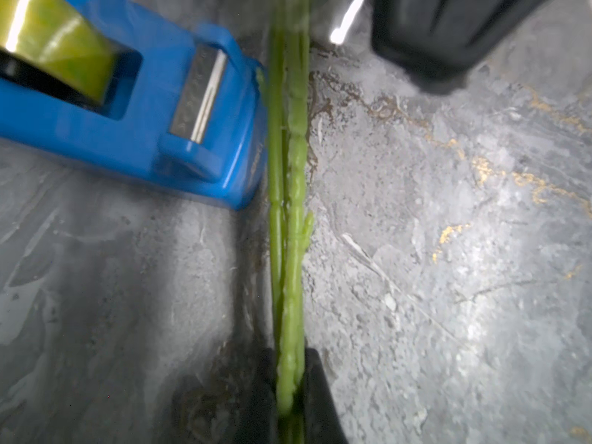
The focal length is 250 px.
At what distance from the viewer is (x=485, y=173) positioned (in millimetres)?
94

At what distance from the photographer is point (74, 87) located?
0.231 ft

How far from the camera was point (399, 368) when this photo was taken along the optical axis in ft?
0.317

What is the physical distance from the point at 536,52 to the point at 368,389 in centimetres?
13.7

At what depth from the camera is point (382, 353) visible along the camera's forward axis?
0.097 metres

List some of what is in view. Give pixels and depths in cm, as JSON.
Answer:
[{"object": "blue dispenser", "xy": [128, 130], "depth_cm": 7.4}]

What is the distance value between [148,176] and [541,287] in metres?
0.142

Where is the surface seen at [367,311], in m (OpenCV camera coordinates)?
(0.028, 0.032, 0.097)

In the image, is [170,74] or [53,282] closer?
[170,74]

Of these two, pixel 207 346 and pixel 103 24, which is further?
pixel 207 346

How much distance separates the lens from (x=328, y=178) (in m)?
0.098

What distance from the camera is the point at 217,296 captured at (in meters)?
0.101

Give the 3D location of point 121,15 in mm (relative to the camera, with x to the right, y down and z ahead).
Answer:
(-53, -58, 72)

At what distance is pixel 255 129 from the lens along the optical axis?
3.41 inches

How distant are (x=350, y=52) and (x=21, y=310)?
171mm

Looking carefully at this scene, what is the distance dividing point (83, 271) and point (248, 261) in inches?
2.78

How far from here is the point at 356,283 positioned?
98 mm
